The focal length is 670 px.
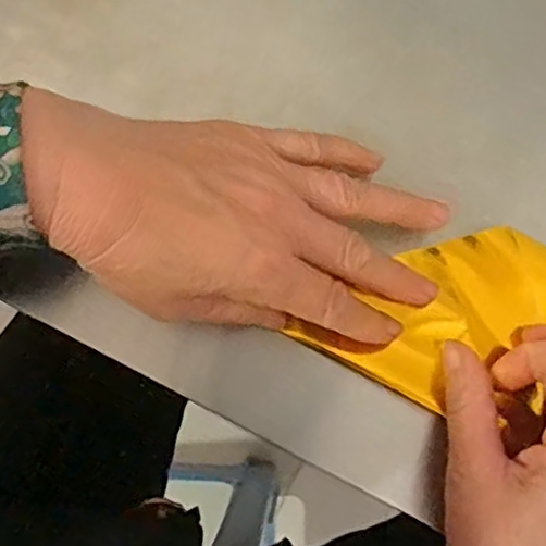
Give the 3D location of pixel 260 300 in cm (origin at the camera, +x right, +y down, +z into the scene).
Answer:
(-0.5, 1.0, 27.3)

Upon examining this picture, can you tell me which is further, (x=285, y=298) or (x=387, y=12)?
(x=387, y=12)

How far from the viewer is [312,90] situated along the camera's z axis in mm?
341

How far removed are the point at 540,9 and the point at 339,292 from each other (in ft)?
0.65

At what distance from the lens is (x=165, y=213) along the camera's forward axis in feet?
0.81

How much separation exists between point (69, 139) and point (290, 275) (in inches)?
3.97

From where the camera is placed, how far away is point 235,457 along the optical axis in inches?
39.89

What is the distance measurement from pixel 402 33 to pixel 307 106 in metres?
0.07

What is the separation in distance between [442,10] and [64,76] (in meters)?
0.20

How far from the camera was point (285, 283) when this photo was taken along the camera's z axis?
27.4 cm

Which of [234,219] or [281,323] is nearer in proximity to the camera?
[234,219]

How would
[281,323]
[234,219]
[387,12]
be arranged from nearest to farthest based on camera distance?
[234,219] < [281,323] < [387,12]

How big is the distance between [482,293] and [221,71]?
17.0cm

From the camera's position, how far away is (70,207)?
236 mm

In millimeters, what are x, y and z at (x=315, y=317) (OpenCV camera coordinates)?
(18, 18, 288)

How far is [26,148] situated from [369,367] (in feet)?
0.62

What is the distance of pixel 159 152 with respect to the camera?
0.25 metres

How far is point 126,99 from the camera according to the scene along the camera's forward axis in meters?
0.34

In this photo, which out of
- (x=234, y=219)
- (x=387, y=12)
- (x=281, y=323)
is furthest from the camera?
(x=387, y=12)

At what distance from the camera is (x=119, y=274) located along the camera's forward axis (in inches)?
9.85

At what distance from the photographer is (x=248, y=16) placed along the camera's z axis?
13.45 inches

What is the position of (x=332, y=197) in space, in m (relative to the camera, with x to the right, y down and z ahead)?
(0.025, -0.033, 0.287)

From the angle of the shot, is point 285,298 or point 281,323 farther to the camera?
point 281,323
